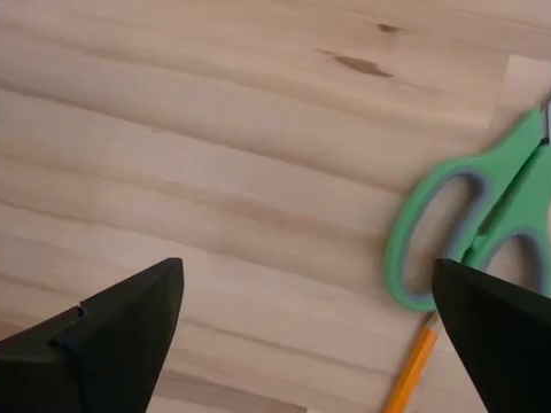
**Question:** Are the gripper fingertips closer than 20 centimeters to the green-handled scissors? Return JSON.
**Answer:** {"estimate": true}

